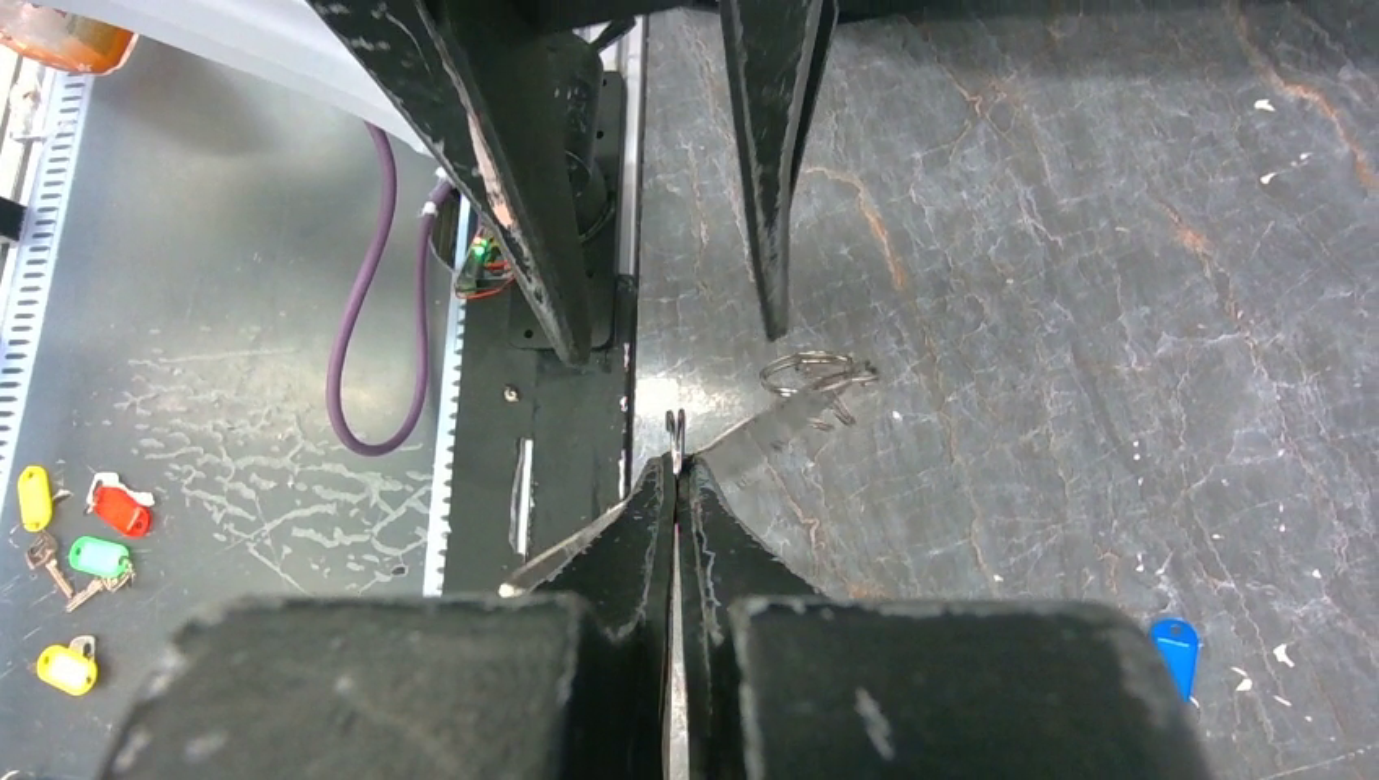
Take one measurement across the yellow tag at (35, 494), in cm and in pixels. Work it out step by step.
Real size ≈ 4.9 cm
Endpoints: (33, 465), (39, 531)
Size in pixels = sqrt((39 - 33)^2 + (531 - 465)^2) = 66 px
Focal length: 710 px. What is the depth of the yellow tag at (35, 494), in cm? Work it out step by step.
Distance = focal length * real size / size in pixels = 710 * 4.9 / 66 = 52.7 cm
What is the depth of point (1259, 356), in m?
0.389
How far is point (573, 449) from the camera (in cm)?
44.3
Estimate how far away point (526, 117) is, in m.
0.142
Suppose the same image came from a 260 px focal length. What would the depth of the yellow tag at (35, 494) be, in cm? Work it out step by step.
Distance = focal length * real size / size in pixels = 260 * 4.9 / 66 = 19.3 cm
